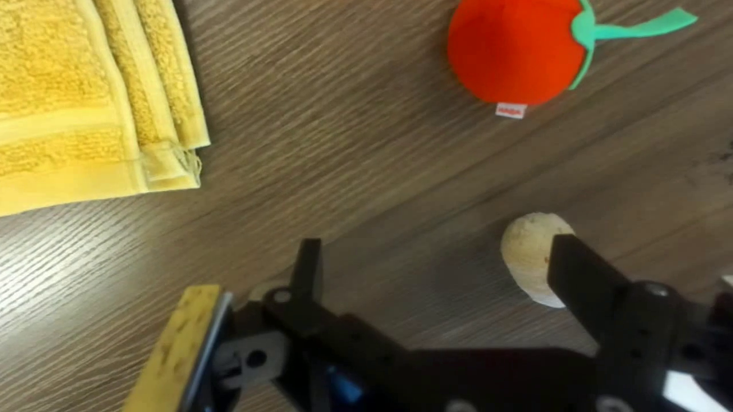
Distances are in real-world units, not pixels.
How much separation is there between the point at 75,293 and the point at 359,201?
0.555 ft

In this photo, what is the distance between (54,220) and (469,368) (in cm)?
22.7

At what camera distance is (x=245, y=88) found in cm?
19.4

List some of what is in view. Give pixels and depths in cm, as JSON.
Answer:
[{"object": "green stem", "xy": [644, 28], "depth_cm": 19.0}]

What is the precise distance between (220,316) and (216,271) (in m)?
0.140

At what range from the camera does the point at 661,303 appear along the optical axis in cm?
10.2

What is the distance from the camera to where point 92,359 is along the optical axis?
0.849 ft

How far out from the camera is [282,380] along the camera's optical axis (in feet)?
0.357

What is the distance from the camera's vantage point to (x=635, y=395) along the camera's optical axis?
0.072 metres

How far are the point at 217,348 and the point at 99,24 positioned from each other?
15.5 centimetres

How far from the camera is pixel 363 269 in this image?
0.787 ft

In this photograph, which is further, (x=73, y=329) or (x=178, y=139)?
(x=73, y=329)

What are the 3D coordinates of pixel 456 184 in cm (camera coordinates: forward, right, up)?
(22.0, 4.7, 1.2)

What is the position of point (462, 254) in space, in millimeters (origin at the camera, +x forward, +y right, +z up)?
(239, 54, -27)

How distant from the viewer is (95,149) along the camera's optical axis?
194 mm

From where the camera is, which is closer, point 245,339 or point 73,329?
point 245,339

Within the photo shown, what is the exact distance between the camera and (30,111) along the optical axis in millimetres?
191

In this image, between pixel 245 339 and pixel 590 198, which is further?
pixel 590 198
